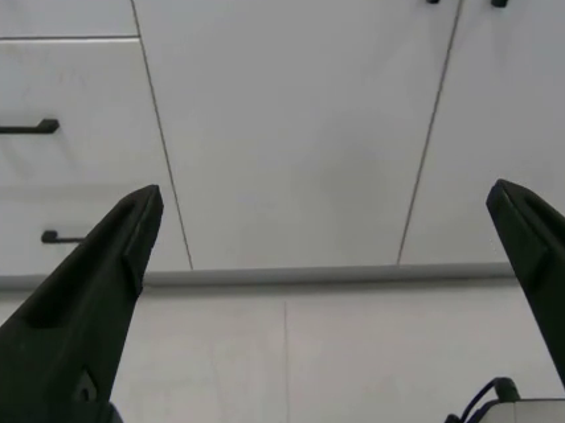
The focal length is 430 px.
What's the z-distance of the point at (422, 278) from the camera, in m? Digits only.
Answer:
0.921
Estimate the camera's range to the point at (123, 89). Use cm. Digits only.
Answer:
58.4
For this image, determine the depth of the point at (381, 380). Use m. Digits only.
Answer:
0.756
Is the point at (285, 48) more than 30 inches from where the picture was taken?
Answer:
no
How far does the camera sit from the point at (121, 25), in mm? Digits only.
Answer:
538
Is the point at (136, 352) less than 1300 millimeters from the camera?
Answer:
yes
